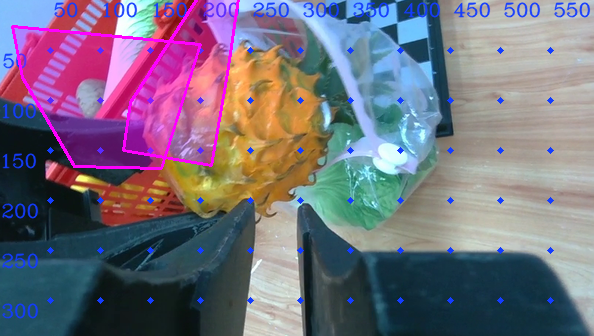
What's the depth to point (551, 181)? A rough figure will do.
About 327 mm

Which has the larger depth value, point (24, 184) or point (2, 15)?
Point (2, 15)

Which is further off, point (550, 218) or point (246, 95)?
Point (550, 218)

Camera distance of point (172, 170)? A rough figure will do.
About 158 mm

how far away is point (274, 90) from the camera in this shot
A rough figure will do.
About 166 mm

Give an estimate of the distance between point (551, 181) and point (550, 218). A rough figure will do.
About 39 mm

